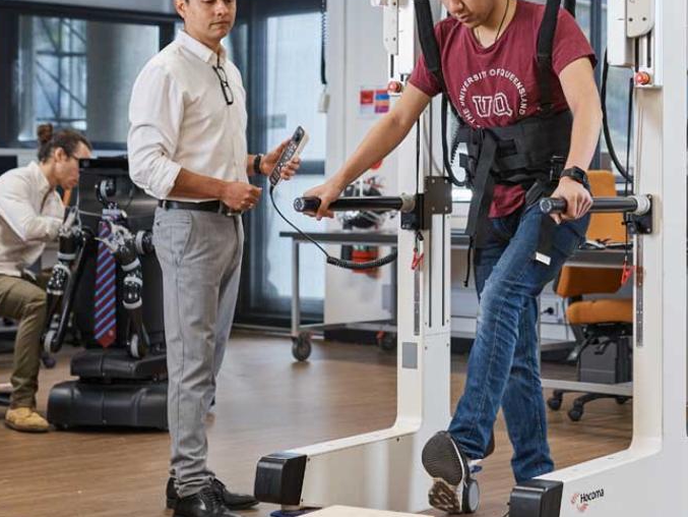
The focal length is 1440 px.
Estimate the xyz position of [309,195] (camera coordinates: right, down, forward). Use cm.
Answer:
(-9, -16, 366)

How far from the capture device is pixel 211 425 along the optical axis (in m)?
6.19

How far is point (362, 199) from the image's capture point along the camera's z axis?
3722 mm

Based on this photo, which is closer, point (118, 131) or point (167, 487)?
point (167, 487)

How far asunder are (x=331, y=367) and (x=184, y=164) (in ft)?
14.2

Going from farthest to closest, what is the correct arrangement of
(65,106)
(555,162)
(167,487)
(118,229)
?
(65,106) > (118,229) > (167,487) > (555,162)

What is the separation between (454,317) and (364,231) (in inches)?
39.1

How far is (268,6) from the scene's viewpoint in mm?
10381

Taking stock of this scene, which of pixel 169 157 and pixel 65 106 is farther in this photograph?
pixel 65 106

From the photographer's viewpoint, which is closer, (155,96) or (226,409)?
(155,96)

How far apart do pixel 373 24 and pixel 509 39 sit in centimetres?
605

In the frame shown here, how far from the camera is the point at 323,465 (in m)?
3.75

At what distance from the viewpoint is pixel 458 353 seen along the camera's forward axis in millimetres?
8842

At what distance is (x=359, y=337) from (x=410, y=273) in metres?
5.50

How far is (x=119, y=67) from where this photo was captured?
10.5 m

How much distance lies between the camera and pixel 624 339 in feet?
20.7

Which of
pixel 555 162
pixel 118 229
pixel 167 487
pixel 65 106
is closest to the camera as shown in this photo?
pixel 555 162

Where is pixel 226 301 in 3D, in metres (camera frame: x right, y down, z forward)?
(-0.34, 0.12, 4.14)

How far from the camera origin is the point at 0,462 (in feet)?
17.6

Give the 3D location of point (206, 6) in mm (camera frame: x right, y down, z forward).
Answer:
(-387, -710, 4080)

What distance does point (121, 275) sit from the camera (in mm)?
6031

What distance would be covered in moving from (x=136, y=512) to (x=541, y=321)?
4590mm

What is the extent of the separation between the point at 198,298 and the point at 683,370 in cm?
133
